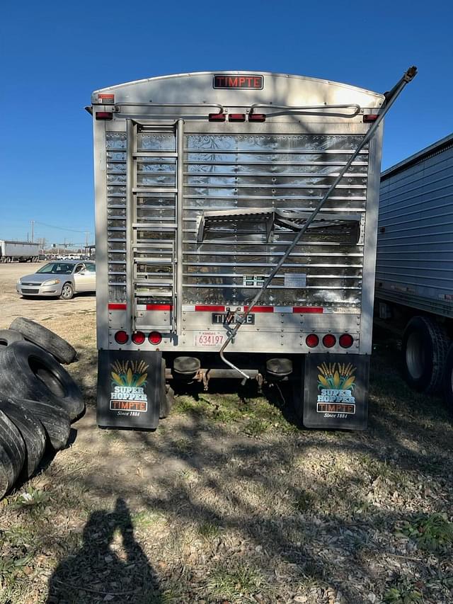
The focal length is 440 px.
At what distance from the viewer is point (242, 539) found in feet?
9.71

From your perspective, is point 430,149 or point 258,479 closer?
point 258,479

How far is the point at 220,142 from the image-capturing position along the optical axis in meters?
3.99

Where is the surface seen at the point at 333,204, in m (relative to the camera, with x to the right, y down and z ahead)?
(0.97, -0.89, 4.01)

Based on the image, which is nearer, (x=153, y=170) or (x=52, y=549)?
(x=52, y=549)

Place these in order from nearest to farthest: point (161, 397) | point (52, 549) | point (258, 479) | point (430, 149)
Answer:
point (52, 549)
point (258, 479)
point (161, 397)
point (430, 149)

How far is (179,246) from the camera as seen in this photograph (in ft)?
13.0

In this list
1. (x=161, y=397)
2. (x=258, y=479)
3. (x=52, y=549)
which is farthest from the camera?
(x=161, y=397)

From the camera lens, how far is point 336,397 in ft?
14.1

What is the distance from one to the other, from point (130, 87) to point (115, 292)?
185 cm

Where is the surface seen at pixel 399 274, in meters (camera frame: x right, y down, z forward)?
(2.87, -0.46, 7.30)

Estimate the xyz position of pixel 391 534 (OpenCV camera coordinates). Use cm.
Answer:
(114, 161, 305)

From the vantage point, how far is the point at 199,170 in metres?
3.99

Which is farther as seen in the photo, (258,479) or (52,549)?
(258,479)

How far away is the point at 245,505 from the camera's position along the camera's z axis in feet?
11.0

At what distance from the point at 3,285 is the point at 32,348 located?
1934 cm

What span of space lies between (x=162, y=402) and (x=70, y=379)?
1471mm

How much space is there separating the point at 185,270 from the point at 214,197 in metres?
0.71

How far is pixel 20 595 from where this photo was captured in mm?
2408

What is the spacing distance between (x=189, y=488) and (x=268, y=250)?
2.16 m

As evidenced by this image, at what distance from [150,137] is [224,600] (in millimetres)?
3553

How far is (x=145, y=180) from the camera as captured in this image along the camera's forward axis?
13.1ft

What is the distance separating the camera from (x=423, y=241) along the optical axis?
6.32 m
